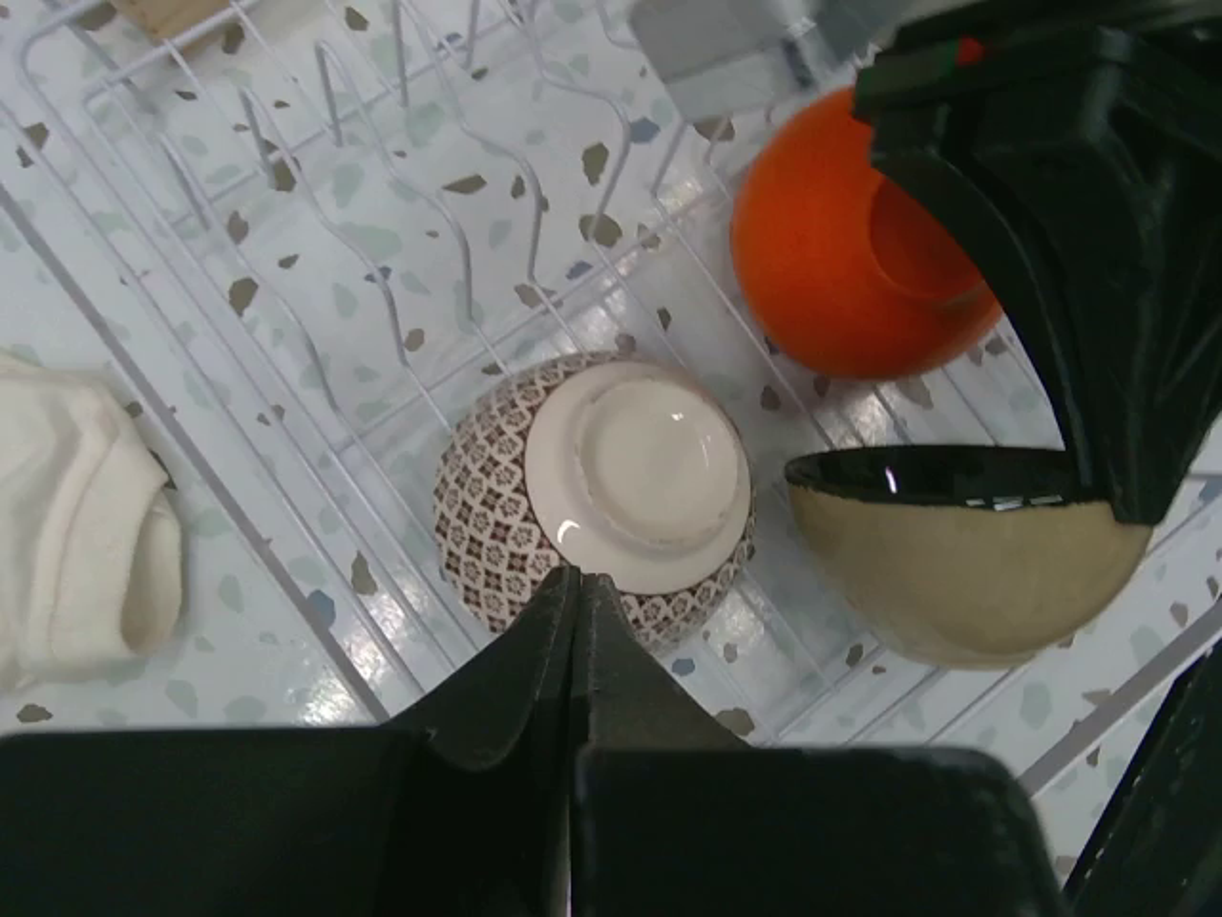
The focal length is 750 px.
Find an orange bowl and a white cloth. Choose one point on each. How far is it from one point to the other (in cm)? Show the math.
Orange bowl: at (850, 258), depth ≈ 24.6 cm
White cloth: at (77, 535), depth ≈ 26.7 cm
Offset in the image plane ≈ 28.9 cm
Depth offset = 26.7 - 24.6 = 2.1 cm
Straight-line distance = √(offset in the image plane² + depth offset²) = √(28.9² + 2.1²) = 29.0 cm
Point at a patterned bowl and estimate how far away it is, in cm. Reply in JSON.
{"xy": [573, 488], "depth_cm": 21.6}
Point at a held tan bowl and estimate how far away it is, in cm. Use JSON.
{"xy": [955, 564], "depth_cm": 19.5}
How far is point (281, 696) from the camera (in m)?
0.30
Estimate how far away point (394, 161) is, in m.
0.32
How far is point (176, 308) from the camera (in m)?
0.31
